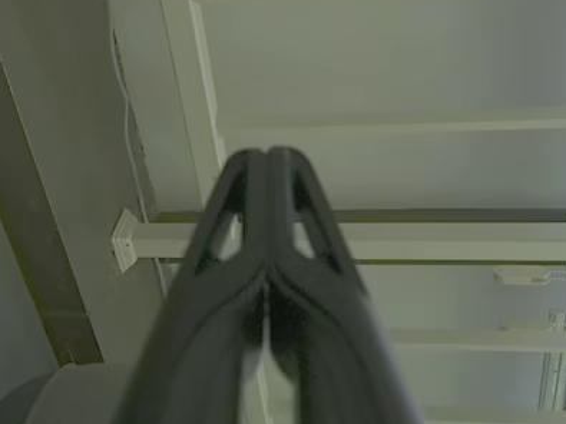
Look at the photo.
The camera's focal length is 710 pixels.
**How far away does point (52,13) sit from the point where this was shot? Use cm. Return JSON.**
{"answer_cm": 81.0}

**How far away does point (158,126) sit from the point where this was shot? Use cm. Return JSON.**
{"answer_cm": 111.7}

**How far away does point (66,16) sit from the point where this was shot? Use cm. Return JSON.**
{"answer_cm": 85.1}

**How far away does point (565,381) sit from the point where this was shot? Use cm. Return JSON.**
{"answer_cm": 117.0}

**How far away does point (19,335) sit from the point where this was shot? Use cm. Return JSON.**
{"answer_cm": 88.0}

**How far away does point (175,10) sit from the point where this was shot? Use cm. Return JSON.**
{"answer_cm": 77.8}

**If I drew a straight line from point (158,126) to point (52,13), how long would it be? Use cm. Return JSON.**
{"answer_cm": 33.2}

